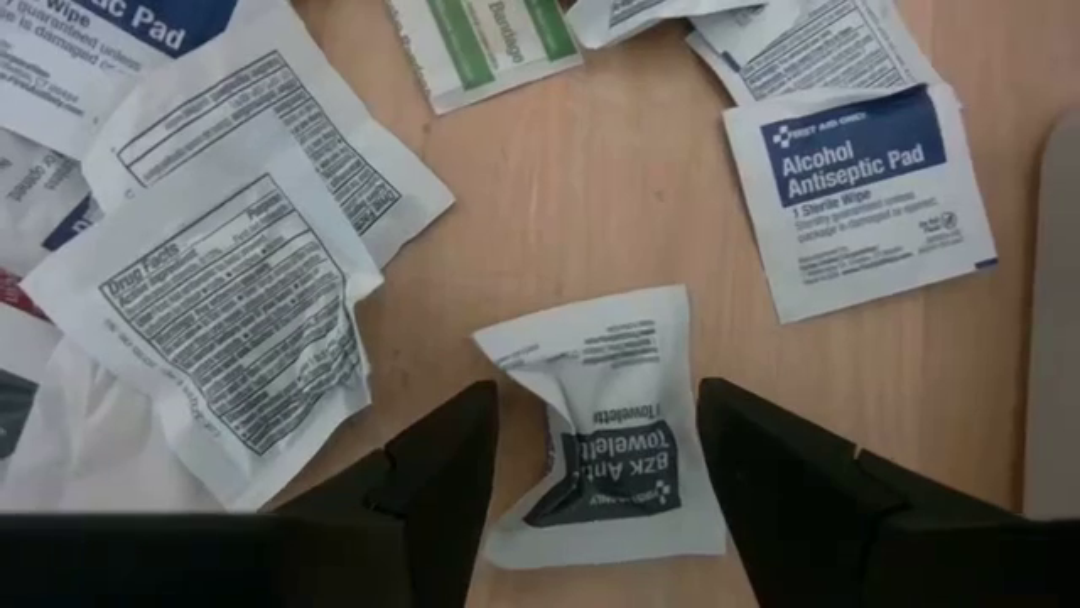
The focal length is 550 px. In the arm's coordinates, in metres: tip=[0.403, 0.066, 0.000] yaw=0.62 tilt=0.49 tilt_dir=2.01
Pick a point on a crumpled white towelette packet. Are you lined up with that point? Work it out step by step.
Crumpled white towelette packet: at (601, 421)
Going straight down, the gripper lands at: (593, 396)
Gap right in the image ≈ 0.002 m
Gap up in the image ≈ -0.005 m
Image right, in the arm's axes = (cos(yaw), sin(yaw)) = (cos(0.62), sin(0.62)) = (0.814, 0.581)
Image up, in the arm's axes = (-sin(yaw), cos(yaw)) = (-0.581, 0.814)
Move = gap right * image right + gap up * image up = 0.002 * (0.814, 0.581) + (-0.005) * (-0.581, 0.814) = (0.005, -0.003) m
Goal = tip + move = (0.403, 0.066) + (0.005, -0.003) = (0.408, 0.063) m
Length of the move = sqrt(0.005^2 + (-0.003)^2) = 0.006 m
Lined up (within 0.02 m)? 0.006 < 0.02, so yes
